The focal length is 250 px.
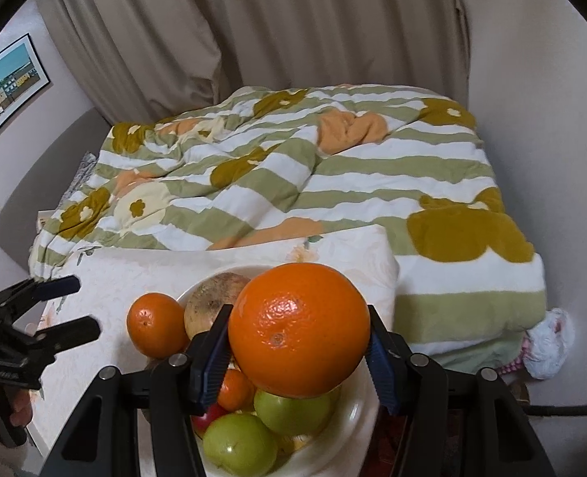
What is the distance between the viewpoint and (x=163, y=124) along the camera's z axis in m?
1.090

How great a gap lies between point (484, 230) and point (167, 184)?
2.736ft

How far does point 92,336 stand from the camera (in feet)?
0.403

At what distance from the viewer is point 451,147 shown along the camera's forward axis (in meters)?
0.538

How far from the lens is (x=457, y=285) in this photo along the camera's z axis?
0.970 feet

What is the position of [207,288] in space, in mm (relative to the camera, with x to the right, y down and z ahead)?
(-69, 40, 193)

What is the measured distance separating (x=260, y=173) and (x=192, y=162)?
1.305ft

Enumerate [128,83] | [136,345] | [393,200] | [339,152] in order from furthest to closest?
[128,83] → [339,152] → [393,200] → [136,345]

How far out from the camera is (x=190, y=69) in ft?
3.148

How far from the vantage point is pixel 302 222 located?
0.498 metres

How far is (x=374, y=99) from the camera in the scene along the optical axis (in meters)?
0.803

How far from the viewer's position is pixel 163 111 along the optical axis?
3.925 ft

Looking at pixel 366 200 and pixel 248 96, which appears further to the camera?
pixel 248 96

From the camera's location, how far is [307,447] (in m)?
0.143

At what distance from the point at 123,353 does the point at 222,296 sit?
0.673 ft

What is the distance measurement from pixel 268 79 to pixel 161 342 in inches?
51.17

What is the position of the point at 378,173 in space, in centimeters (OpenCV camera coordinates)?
(20.5, -15.8, 57.6)

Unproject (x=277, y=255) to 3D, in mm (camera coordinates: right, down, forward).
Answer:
(-19, 19, 286)

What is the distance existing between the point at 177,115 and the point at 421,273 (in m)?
1.409

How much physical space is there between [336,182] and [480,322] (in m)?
0.447

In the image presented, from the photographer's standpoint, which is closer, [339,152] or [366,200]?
[366,200]

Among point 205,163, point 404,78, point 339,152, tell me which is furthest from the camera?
point 404,78
